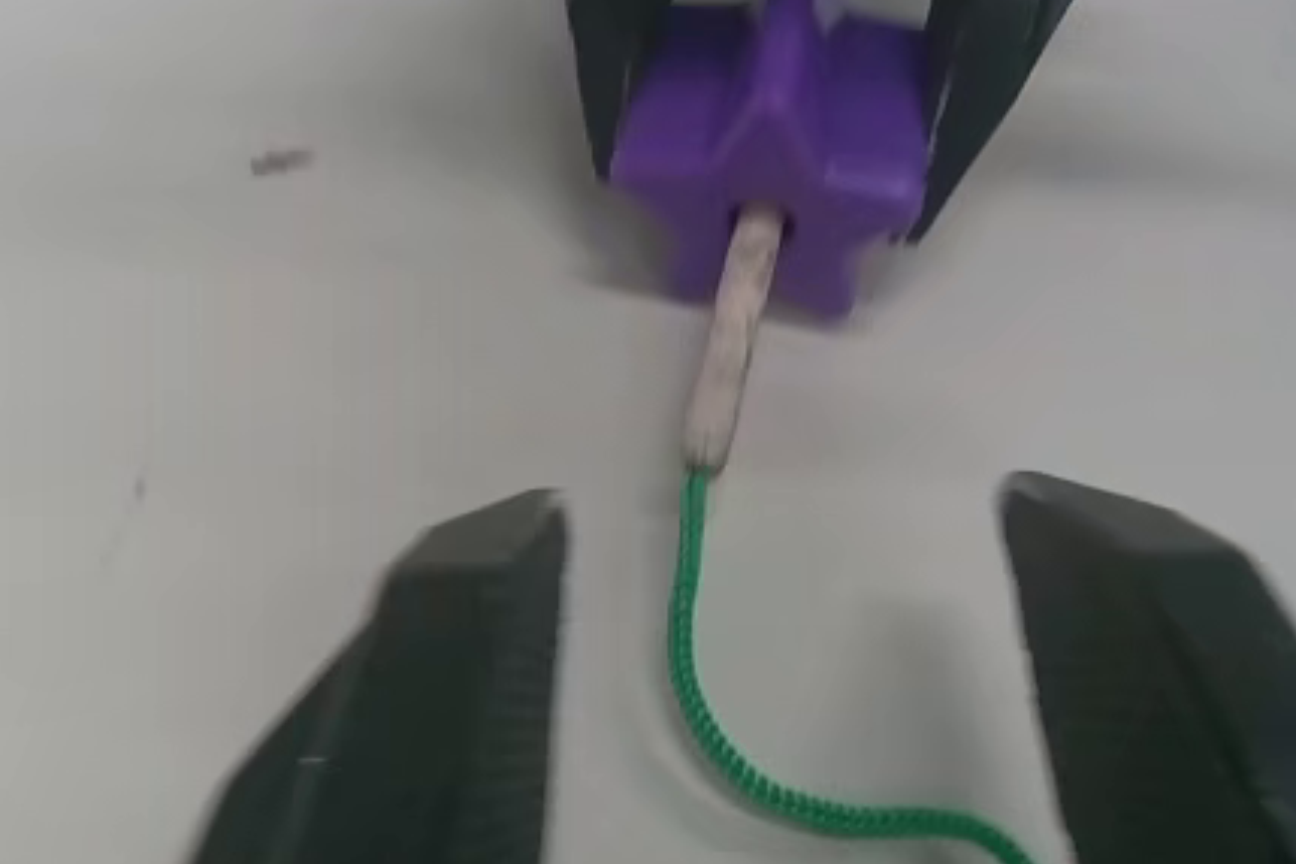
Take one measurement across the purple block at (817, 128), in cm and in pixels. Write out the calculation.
Physical size ≈ 3.1 cm
Edge pixels: (632, 104), (926, 142)
Size in the image = √((926 - 632)² + (142 - 104)²) = 296 px
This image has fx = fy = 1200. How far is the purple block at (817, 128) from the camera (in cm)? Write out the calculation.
Distance from the camera = focal length × physical size / size in the image = 1200 × 3.1 / 296 = 12.6 cm
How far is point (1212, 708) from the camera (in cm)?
6.4
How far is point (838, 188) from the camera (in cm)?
12.0
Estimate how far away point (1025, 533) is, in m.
0.090
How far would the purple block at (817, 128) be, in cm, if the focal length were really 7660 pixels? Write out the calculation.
Distance from the camera = focal length × physical size / size in the image = 7660 × 3.1 / 296 = 80.2 cm
